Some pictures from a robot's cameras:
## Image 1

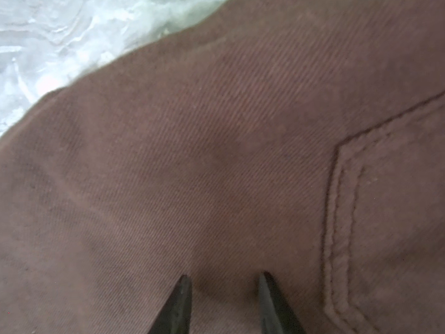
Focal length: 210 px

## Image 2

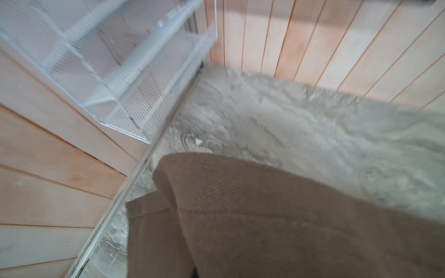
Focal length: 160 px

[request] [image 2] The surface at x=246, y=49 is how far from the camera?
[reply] 20.2 inches
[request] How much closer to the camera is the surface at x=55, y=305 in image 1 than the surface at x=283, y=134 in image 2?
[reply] 12.1 inches
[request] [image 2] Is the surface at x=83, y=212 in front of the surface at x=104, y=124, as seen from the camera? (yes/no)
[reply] No
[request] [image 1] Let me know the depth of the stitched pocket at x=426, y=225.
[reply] 3.2 inches
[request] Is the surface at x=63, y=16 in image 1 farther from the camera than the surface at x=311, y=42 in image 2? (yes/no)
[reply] No
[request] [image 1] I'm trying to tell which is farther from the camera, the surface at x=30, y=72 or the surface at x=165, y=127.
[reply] The surface at x=30, y=72
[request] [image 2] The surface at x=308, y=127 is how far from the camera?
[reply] 16.9 inches
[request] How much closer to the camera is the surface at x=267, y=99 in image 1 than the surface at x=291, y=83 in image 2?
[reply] 16.6 inches
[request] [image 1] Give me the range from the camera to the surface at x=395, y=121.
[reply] 3.1 inches
